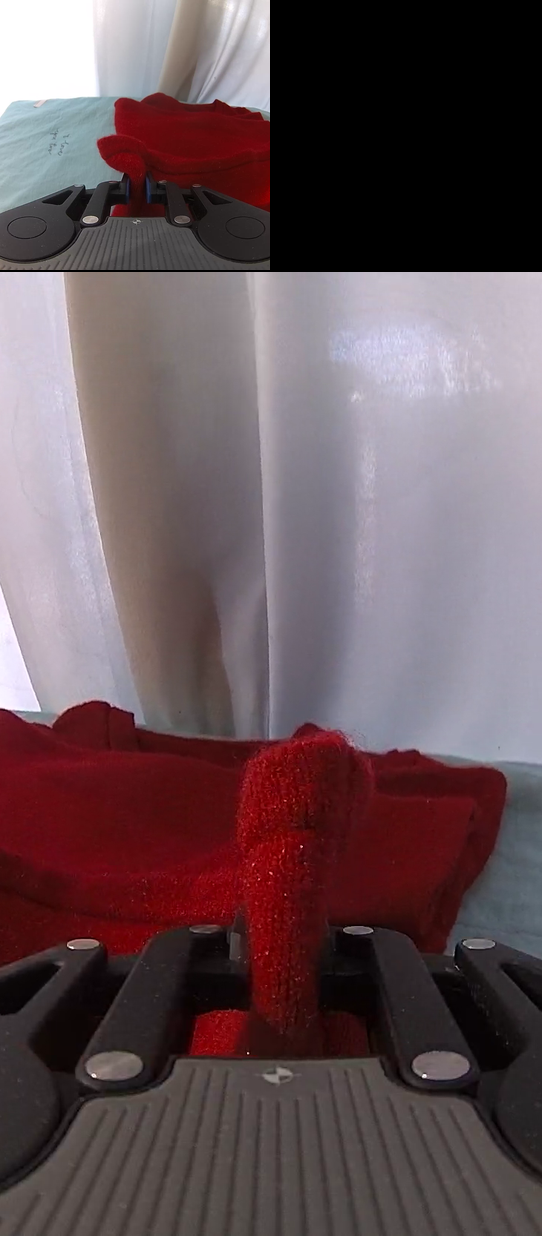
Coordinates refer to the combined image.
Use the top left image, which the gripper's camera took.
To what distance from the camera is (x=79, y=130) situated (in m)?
0.35

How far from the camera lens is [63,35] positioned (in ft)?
1.11

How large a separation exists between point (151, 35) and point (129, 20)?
2.85 inches

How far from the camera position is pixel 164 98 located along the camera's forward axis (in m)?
0.39

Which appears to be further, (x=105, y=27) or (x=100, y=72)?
(x=100, y=72)

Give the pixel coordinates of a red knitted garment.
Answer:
(198,135)

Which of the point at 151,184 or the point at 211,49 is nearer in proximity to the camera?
the point at 151,184

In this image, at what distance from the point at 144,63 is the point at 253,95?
1.349 feet

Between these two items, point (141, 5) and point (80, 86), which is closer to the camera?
point (141, 5)

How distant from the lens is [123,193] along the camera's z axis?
95 millimetres

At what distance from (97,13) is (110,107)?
0.869 feet

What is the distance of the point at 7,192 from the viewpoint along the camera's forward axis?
216 millimetres

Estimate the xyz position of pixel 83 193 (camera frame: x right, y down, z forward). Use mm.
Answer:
(-31, 35, 86)

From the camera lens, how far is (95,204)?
70 mm

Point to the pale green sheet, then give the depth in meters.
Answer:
(38, 145), 0.307 meters

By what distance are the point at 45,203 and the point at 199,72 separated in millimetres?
476

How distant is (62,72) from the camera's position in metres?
0.42

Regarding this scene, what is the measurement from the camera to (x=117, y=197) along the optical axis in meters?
0.09

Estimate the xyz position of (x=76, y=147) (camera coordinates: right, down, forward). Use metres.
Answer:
(-0.121, 0.025, 0.310)
